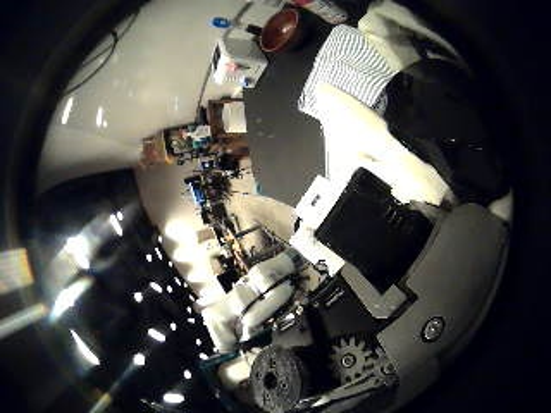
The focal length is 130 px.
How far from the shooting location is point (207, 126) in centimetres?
106.4

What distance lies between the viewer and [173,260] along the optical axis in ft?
16.488

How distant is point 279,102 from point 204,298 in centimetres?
830.3

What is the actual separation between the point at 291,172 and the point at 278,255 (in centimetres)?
32.6

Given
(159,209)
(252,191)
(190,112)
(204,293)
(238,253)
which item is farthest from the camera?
(204,293)

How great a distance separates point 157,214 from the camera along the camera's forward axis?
4.601m

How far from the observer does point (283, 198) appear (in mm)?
570

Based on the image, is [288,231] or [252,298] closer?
[252,298]

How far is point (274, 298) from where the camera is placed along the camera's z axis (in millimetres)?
352

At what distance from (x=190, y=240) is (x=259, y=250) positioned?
391.9cm

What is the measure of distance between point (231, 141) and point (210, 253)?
20.143 ft

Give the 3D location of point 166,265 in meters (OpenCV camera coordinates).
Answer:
(-4.787, 2.808, 4.406)

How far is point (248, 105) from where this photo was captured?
57.1 centimetres

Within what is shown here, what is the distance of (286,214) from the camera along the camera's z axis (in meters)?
2.041

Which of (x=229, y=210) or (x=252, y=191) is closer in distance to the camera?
(x=252, y=191)

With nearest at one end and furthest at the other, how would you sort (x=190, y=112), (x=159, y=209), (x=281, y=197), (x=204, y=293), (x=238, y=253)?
(x=281, y=197)
(x=190, y=112)
(x=238, y=253)
(x=159, y=209)
(x=204, y=293)

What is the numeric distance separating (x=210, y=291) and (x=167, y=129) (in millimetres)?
7432

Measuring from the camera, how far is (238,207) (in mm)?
4064

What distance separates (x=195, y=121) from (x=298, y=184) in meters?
1.994

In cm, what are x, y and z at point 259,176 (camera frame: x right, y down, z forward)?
(-7.3, -14.7, 69.3)

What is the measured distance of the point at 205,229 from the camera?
553.1cm

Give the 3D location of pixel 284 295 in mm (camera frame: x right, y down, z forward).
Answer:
(40, 299, 368)

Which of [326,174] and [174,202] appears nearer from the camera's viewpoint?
[326,174]
